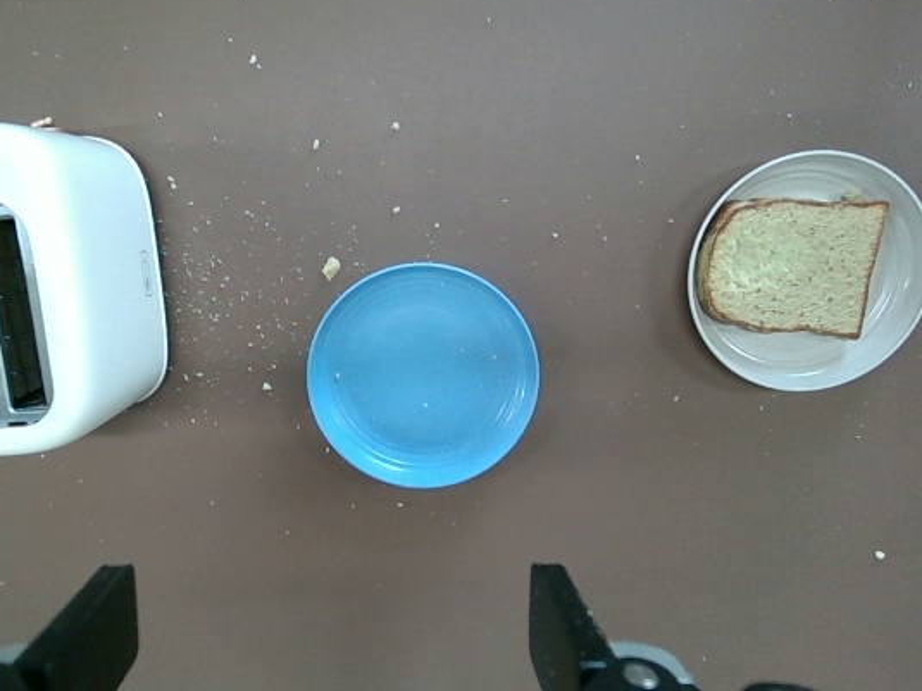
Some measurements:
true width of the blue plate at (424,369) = 19.8 cm
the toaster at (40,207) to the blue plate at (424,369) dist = 32.6 cm
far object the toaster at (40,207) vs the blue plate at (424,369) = The blue plate
